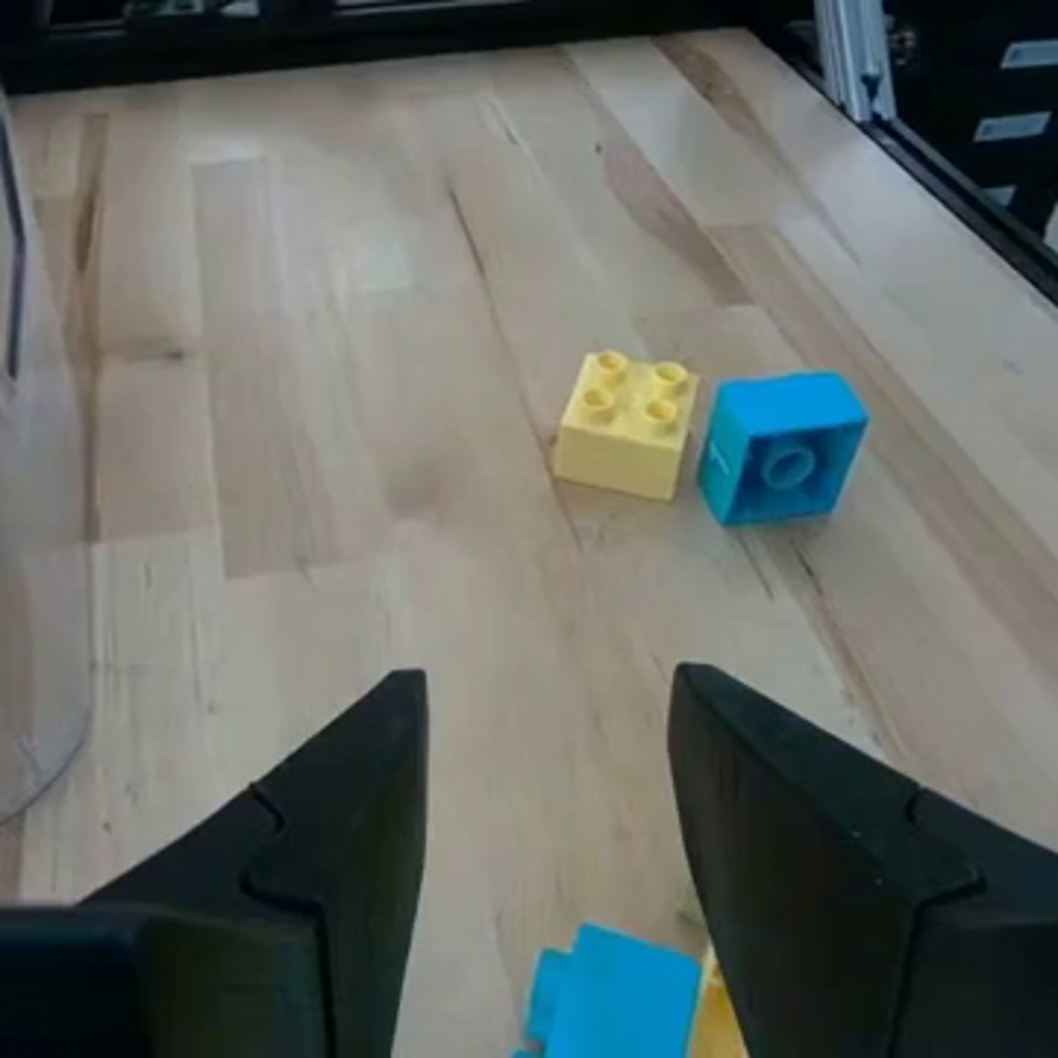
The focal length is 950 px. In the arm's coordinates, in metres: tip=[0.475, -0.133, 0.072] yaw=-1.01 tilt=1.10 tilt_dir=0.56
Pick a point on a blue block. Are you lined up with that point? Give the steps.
Blue block: pixel (615, 994)
Spot straight below the gripper: (521, 966)
Error right in the image ≈ 0.013 m
Error up in the image ≈ -0.014 m
Image right, in the arm's axes = (cos(yaw), sin(yaw)) = (cos(-1.01), sin(-1.01)) = (0.532, -0.847)
Image up, in the arm's axes = (-sin(yaw), cos(yaw)) = (0.847, 0.532)
Move = error right · image right + error up · image up = 0.013 · (0.532, -0.847) + (-0.014) · (0.847, 0.532) = (-0.005, -0.018) m
New position = tip + move = (0.475, -0.133) + (-0.005, -0.018) = (0.470, -0.151) m
Length of the move = √((-0.005)² + (-0.018)²) = 0.019 m
Lined up (within 0.02 m)? 0.019 < 0.02, so yes
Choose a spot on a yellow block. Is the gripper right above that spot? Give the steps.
Yellow block: pixel (630, 418)
Spot straight below the gripper: (521, 966)
Error right in the image ≈ 0.031 m
Error up in the image ≈ 0.129 m
Image right, in the arm's axes = (cos(yaw), sin(yaw)) = (cos(-1.01), sin(-1.01)) = (0.532, -0.847)
Image up, in the arm's axes = (-sin(yaw), cos(yaw)) = (0.847, 0.532)
Move = error right · image right + error up · image up = 0.031 · (0.532, -0.847) + 0.129 · (0.847, 0.532) = (0.126, 0.042) m
New position = tip + move = (0.475, -0.133) + (0.126, 0.042) = (0.601, -0.091) m
Length of the move = √(0.126² + 0.042²) = 0.133 m
Lined up (within 0.02 m)? 0.133 ≥ 0.02, so no
